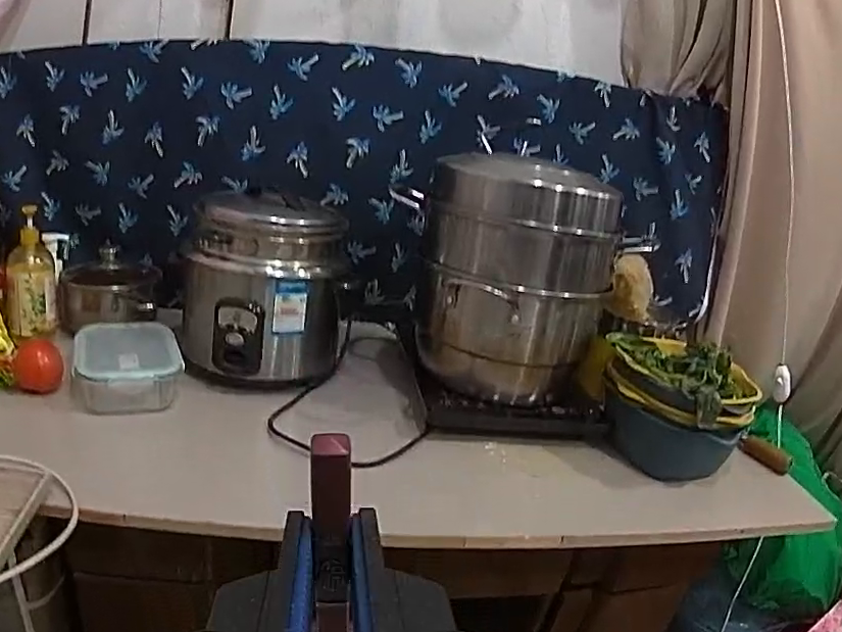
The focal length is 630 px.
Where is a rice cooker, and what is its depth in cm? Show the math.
Location: (263, 317)
Endpoints: (184, 286), (343, 290)
Size in the image = √((343 - 184)² + (290 - 286)²) = 159 px
True size ≈ 23.0 cm
Distance from the camera = focal length · true size / size in the image = 630 · 23.0 / 159 = 91.1 cm
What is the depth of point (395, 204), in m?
1.103
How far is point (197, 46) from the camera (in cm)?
97.5
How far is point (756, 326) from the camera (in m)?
1.010
